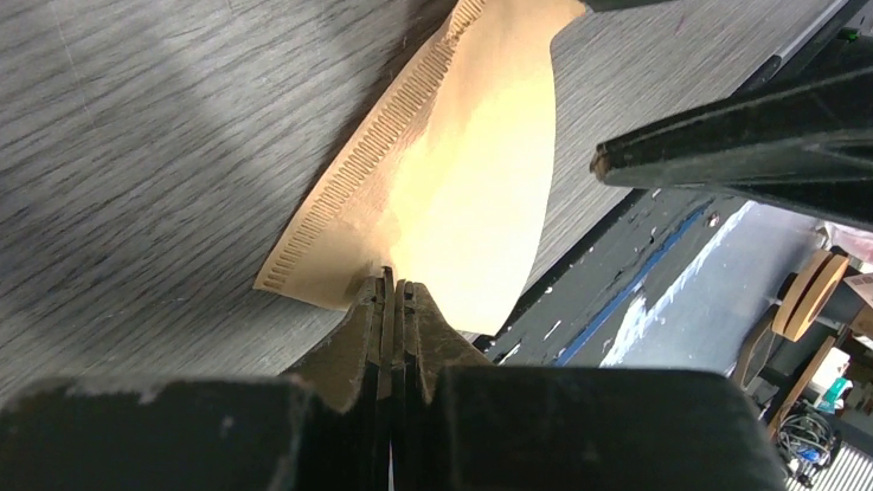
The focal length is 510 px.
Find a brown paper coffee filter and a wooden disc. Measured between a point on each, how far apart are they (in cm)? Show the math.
Brown paper coffee filter: at (424, 206), depth ≈ 15.0 cm
Wooden disc: at (821, 257), depth ≈ 62.4 cm
Gap across the image ≈ 50.9 cm
Depth gap = 62.4 - 15.0 = 47.4 cm
Straight-line distance = √(gap across the image² + depth gap²) = √(50.9² + 47.4²) = 69.6 cm
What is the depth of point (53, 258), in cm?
9.3
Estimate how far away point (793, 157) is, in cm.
9.1
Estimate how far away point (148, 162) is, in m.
0.097
